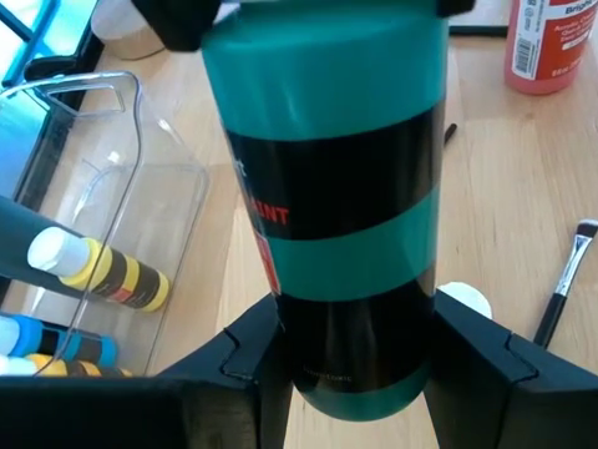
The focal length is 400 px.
**Question:** Please tell me the depth of the spot at pixel (44,49) as seen from the camera. I need it in mm.
**Answer:** 2444 mm

**Question:** is the bottle at (336,213) nearer to camera compared to the spot at pixel (480,271)
**Answer:** yes

**Question:** So how far away from us is the spot at pixel (341,263) in this picture (mm)?
**Answer:** 65 mm

**Question:** the depth at the spot at pixel (163,82) (mm)?
**Answer:** 459 mm

**Question:** Pick the nearer of the spot at pixel (142,36) and the spot at pixel (466,137).
**Answer:** the spot at pixel (466,137)

**Question:** How far do you reckon the spot at pixel (341,263) is from the bottle at (336,213) (mm)?
**Answer:** 9 mm

**Question:** What depth does the camera see the spot at pixel (51,230) at (mm)?
**Answer:** 254 mm

